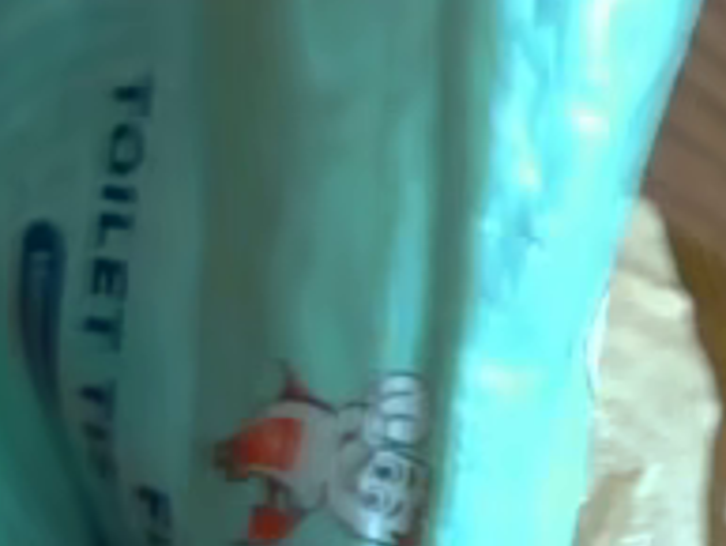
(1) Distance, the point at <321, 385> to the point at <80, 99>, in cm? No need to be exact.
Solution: 3 cm.
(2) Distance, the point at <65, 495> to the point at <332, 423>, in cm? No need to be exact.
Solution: 3 cm.
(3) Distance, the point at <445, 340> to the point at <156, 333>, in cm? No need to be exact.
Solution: 2 cm.
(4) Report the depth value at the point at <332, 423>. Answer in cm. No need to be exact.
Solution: 8 cm.
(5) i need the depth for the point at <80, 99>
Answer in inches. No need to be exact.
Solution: 4 in.
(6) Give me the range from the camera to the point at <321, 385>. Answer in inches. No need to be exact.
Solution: 3 in.
